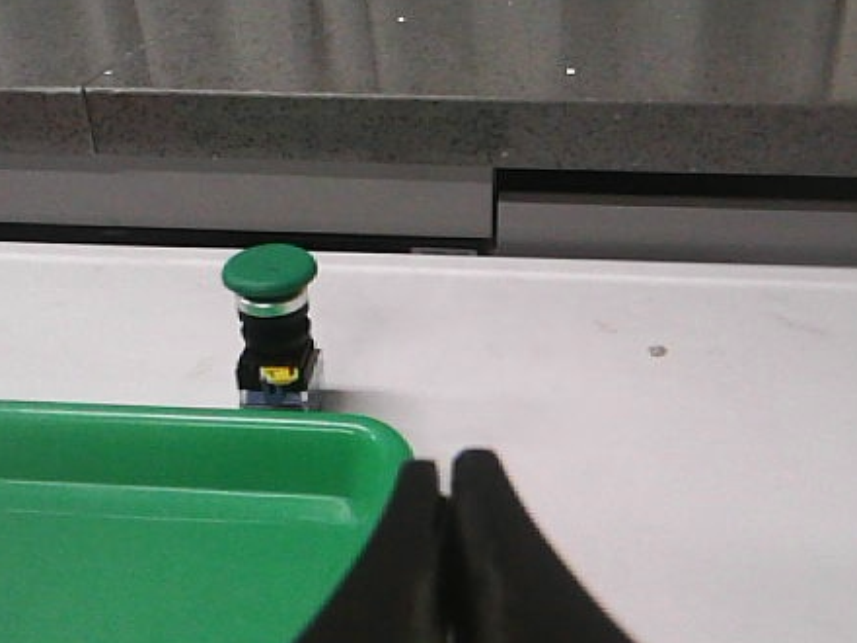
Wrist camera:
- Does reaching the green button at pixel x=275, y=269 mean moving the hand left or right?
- left
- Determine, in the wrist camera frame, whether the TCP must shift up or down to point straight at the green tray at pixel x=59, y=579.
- down
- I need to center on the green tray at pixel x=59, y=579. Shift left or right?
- left
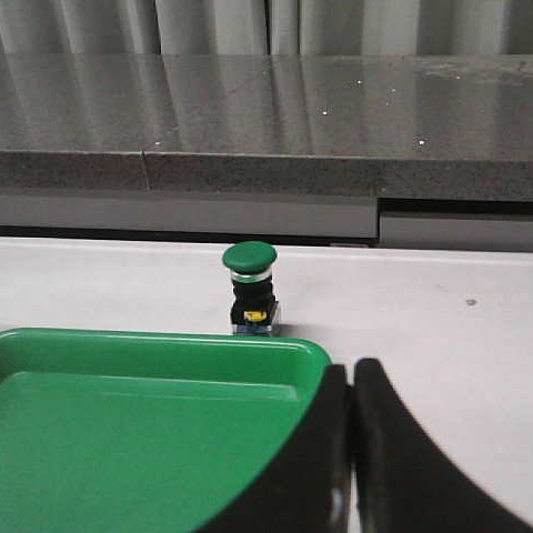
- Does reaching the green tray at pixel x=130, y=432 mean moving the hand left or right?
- left
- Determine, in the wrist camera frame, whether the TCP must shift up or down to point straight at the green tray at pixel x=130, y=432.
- down
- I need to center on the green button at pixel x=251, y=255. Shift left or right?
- left
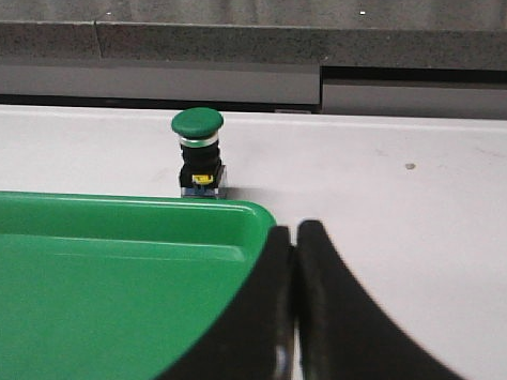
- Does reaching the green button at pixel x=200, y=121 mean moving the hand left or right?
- left
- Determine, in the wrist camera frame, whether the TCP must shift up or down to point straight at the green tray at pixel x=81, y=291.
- down
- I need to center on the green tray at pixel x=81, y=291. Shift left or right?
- left
